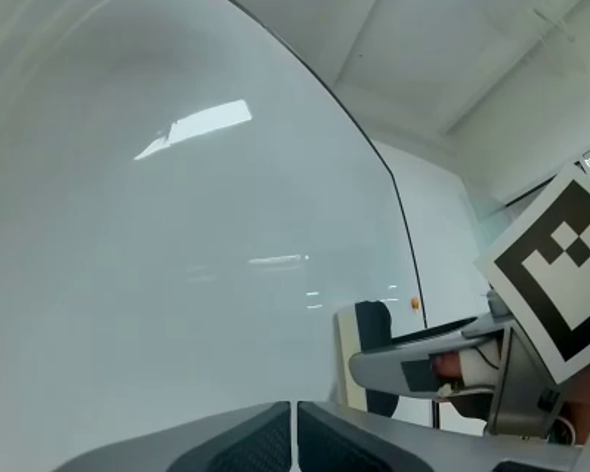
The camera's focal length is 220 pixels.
how far behind the eraser seen at x=368, y=344, depth-wise, is the surface at x=462, y=314?
A) 56.0 cm B) 93.2 cm
B
how far behind the surface at x=222, y=200, depth-wise, is the surface at x=422, y=184?
A) 672.1 cm B) 141.1 cm C) 307.9 cm D) 64.7 cm
B
how far behind the surface at x=274, y=278, depth-wise, is the surface at x=352, y=311?
A) 3.3 cm B) 4.8 cm C) 6.8 cm
A
how far behind the surface at x=154, y=277, depth-wise, is the surface at x=417, y=237?
A) 186.0 cm B) 113.9 cm
B
For the log: distance between the surface at x=417, y=237 and the surface at x=154, y=277?
A) 519.2 cm B) 138.4 cm C) 334.2 cm D) 215.1 cm
B
What distance is there between the eraser seen at x=368, y=344 and the surface at x=274, y=278?
A) 10.2 cm B) 6.3 cm C) 3.9 cm
A
